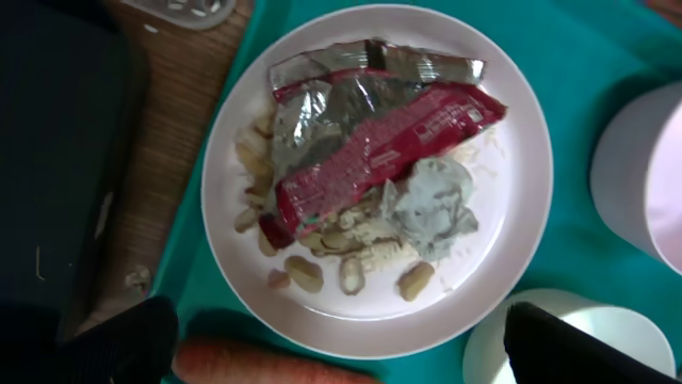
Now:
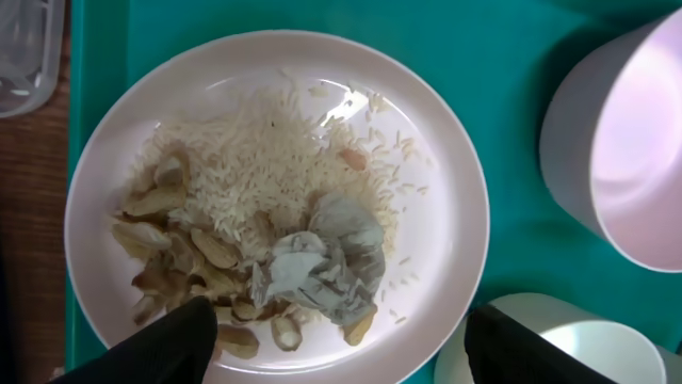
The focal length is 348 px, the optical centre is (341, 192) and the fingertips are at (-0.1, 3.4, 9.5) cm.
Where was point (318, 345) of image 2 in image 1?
[374, 294]
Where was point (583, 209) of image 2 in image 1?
[631, 230]
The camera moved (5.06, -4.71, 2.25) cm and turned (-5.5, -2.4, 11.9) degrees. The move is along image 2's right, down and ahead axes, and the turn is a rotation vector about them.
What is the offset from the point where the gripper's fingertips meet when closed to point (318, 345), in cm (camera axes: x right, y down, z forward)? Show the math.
Match in image 1: (374, 294)
Lens distortion: small
Without the rotation = (374, 294) rotated by (5.5, 2.4, -11.9) degrees = (404, 249)
Disparity in y = 249 - 345 = -96 px
Pixels from centre = 249 - 192 = 57 px
Depth = (focal length * move down - pixels from centre * move ahead) / disparity = (348 * (-4.71) - 57 * 2.25) / (-96) = (-1639.08 - 128.25) / (-96) = -1767.33 / (-96) = 18.4 cm
Right of the camera = (x - centre x) * depth / focal length = (318 - 341) * 18.4 / 348 = -1.2 cm
Down from the camera = (y - centre y) * depth / focal length = (345 - 192) * 18.4 / 348 = 8.1 cm
From the fingertips = (right, down, depth) - fingertips = (-1.2, 8.1, 18.4) - (-0.1, 3.4, 9.5) = (-1.1, 4.7, 8.9) cm
If I closed now, would that point be between the fingertips? no
